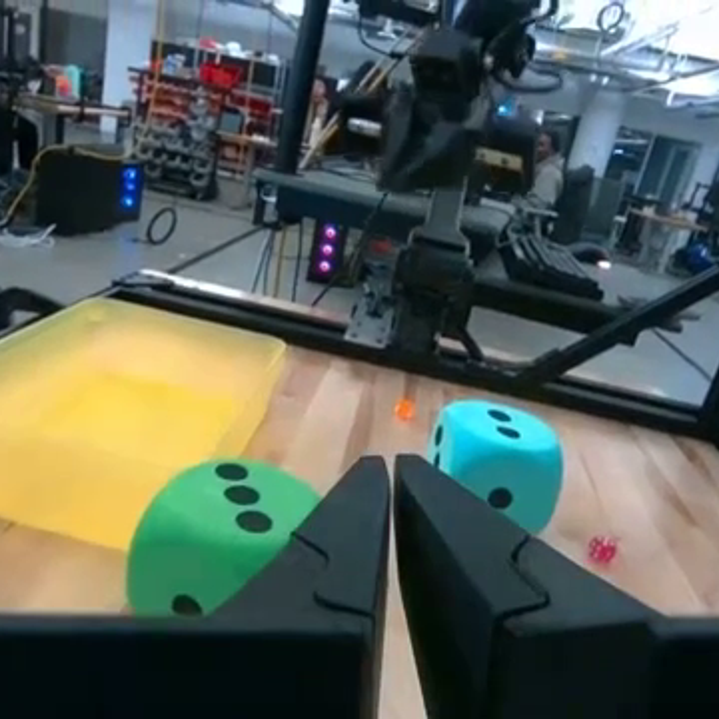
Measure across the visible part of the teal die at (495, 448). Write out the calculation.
Physical span ≈ 9.5 cm
Endpoints: (441, 411), (558, 492)
Span in pixels = √((558 − 441)² + (492 − 411)²) = 142 px
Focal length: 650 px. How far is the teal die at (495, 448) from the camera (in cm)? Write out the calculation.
Distance = focal length × physical span / span in pixels = 650 × 9.5 / 142 = 43.5 cm
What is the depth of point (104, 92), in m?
4.797
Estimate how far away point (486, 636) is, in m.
0.064
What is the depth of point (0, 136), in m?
4.512
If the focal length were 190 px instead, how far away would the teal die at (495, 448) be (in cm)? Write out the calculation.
Distance = focal length × physical span / span in pixels = 190 × 9.5 / 142 = 12.7 cm
